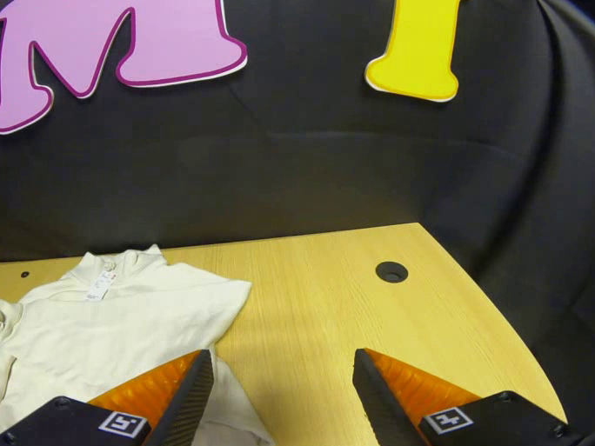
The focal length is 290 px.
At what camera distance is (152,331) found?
0.300 metres

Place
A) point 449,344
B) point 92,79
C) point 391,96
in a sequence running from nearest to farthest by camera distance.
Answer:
1. point 92,79
2. point 449,344
3. point 391,96

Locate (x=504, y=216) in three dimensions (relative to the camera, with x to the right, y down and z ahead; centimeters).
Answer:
(47.0, -2.5, 50.4)

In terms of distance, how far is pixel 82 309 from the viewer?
31.7 centimetres

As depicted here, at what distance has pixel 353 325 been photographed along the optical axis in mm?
344

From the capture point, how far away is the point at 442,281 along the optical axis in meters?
0.417

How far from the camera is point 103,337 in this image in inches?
11.06

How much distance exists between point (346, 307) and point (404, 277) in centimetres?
12.4

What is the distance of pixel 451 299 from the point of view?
0.380 m

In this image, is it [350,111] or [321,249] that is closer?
[350,111]

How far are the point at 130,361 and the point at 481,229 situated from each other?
2.329 feet

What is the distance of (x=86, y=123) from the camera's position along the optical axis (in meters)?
0.258

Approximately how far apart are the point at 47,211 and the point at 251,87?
15.95 inches

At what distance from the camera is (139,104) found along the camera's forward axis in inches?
10.59

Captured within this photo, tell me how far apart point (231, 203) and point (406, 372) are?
1.235 feet

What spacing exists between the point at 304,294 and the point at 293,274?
5.0 centimetres

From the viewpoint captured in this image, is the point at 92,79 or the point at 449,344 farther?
the point at 449,344

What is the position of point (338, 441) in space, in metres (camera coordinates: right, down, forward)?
(0.050, 0.250, 0.198)

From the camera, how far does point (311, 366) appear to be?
289 millimetres

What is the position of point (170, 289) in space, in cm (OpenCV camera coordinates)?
(-19.1, 11.2, 37.7)

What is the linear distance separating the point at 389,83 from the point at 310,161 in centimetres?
17.7

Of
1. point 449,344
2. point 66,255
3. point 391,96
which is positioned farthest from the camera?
point 66,255

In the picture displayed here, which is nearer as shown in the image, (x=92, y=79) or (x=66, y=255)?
(x=92, y=79)
